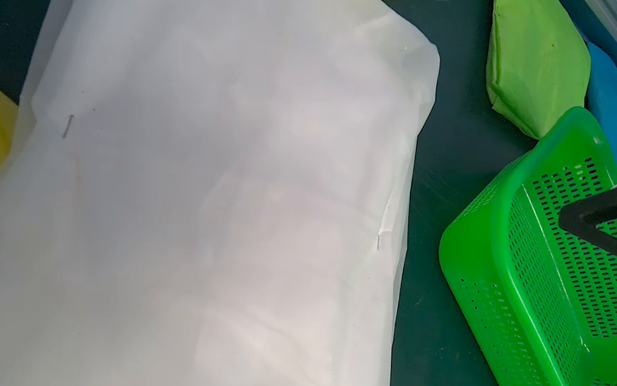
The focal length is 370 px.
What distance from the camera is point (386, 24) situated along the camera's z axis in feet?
0.947

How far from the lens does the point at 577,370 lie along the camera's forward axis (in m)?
0.405

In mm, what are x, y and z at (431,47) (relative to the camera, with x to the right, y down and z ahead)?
(103, -110, 299)

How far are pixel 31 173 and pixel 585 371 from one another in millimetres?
575

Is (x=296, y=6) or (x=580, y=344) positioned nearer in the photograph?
(x=296, y=6)

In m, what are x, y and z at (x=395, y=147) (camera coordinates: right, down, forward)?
(0.067, -0.031, 0.273)

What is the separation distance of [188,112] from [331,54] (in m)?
0.105

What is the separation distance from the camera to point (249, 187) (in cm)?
21.7

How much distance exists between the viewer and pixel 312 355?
216mm

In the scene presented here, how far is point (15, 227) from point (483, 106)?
41.6 cm

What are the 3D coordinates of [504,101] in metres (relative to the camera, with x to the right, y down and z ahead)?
(0.228, -0.099, 0.405)

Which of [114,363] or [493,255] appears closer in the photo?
[114,363]

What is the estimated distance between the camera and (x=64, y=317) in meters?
0.168

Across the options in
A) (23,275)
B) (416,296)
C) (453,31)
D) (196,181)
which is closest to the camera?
(23,275)

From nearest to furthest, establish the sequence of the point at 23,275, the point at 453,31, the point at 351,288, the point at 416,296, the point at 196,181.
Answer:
1. the point at 23,275
2. the point at 196,181
3. the point at 351,288
4. the point at 416,296
5. the point at 453,31

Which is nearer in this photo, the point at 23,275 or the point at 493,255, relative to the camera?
the point at 23,275

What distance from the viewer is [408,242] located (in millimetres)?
318

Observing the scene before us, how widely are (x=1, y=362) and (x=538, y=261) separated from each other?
1.553 feet

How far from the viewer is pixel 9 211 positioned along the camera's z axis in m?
0.171

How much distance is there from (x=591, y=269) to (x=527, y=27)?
292 mm

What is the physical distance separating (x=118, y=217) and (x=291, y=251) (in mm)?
88

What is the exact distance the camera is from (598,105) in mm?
526

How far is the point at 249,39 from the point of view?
23.6 cm
